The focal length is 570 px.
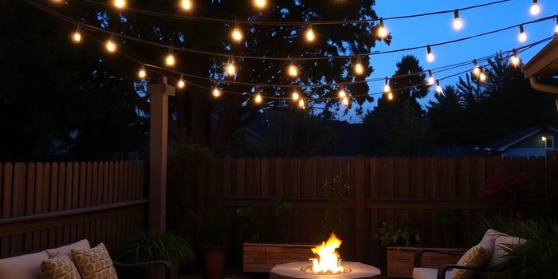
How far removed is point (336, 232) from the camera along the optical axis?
7.43 metres

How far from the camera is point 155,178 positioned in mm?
7488

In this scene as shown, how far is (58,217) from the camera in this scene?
5.33 metres

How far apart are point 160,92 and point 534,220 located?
5.10 meters

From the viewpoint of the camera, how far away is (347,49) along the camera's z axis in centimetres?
1503

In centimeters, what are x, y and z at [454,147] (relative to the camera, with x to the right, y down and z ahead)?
(784, 37, 2511)

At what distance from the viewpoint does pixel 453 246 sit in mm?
7386

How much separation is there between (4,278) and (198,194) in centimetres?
453

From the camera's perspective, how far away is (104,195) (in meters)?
6.35

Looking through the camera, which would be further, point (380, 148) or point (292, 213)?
point (380, 148)

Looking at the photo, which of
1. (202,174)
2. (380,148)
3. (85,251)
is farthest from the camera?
(380,148)

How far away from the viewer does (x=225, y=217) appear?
7978 mm

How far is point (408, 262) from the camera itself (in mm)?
7084

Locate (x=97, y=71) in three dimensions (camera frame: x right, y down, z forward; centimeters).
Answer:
(-448, -168, 1423)

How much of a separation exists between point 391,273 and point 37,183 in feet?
14.2

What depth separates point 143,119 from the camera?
17493 mm

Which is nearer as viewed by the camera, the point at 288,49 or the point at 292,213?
the point at 292,213

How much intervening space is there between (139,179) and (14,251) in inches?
107

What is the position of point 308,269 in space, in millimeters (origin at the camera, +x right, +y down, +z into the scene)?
(277, 1238, 5368)

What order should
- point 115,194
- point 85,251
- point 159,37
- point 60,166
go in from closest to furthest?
point 85,251
point 60,166
point 115,194
point 159,37

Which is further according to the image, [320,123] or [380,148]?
[380,148]

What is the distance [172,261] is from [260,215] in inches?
63.9

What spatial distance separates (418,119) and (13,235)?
14.1 metres
